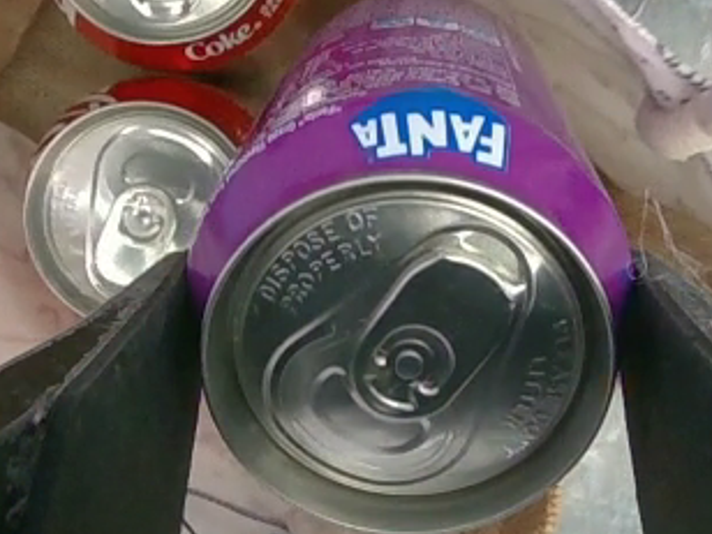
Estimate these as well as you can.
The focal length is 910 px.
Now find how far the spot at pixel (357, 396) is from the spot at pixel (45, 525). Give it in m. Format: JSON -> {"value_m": 0.045}
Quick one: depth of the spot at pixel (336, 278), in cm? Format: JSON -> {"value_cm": 11.4}
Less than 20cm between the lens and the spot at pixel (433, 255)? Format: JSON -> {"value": true}
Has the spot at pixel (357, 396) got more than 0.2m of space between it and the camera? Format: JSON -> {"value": false}
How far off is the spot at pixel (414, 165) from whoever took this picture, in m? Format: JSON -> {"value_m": 0.110}
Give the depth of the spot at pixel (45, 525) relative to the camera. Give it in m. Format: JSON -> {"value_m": 0.086}
